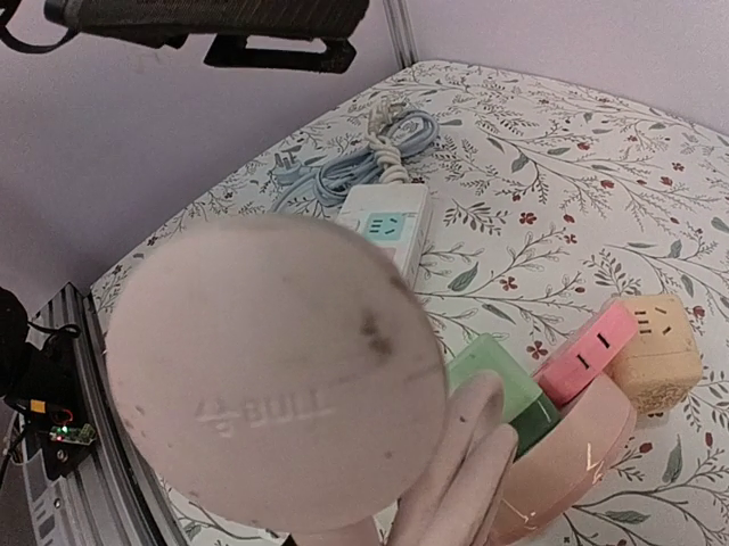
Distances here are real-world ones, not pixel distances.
what is distance between the spot at pixel 417,15 and the spot at pixel 508,139 Answer: 38.2 cm
Which is the more faraway one, the spot at pixel 417,15 or the spot at pixel 601,380? Answer: the spot at pixel 417,15
What is the distance between the camera and the spot at pixel 431,117? Answer: 42.7 cm
Depth estimate for the spot at pixel 582,218, please. Answer: 31.4 cm
Camera-to-spot at pixel 496,94 range? Answer: 51.0 cm
